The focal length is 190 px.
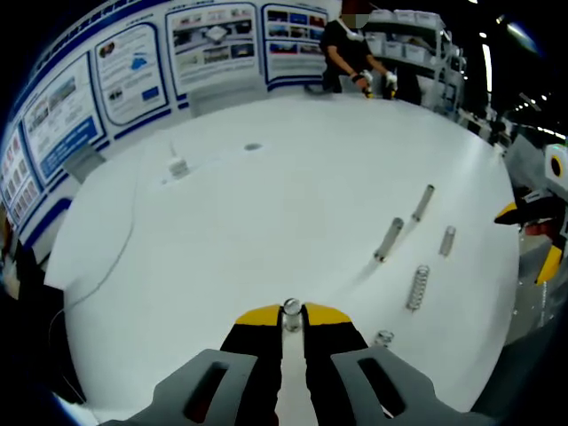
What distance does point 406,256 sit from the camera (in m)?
0.19

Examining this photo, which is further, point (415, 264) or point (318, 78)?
point (318, 78)

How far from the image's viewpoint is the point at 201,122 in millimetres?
641

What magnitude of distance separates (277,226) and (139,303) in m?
0.20

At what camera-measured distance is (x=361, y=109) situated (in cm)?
69.9

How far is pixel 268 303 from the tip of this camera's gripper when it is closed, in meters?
0.06

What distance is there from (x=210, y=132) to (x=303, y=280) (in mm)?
544

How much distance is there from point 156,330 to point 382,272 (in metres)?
0.25

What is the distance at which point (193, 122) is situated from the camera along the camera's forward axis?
26.68 inches

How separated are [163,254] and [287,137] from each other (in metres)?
0.38

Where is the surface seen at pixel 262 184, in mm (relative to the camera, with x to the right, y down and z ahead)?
(-40, -54, 299)

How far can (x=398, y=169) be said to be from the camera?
324 mm

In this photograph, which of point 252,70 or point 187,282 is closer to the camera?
point 187,282

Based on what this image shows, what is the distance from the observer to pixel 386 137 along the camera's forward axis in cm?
45.2

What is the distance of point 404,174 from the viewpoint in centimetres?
31.2

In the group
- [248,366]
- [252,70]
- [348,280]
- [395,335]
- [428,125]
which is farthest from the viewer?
[252,70]

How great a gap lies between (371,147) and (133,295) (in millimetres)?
524

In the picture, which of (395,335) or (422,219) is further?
(422,219)

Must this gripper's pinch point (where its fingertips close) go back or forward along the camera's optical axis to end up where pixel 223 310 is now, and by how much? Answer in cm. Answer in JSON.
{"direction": "forward", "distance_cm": 4.4}

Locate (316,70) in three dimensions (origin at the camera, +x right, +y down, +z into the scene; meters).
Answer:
(0.386, -1.935, 1.911)

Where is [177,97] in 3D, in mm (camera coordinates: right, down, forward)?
(-1086, -1197, 1360)

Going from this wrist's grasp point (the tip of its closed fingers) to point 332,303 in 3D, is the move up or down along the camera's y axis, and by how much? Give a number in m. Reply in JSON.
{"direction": "down", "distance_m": 0.022}

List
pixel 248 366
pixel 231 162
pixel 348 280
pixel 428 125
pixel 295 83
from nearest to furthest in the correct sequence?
pixel 248 366 → pixel 348 280 → pixel 231 162 → pixel 428 125 → pixel 295 83

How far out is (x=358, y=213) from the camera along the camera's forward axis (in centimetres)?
24.3

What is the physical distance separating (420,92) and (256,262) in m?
2.45

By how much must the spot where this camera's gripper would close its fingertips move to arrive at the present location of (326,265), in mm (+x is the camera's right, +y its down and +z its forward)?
(38, -8, 76)

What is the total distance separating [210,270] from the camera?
19.2 cm
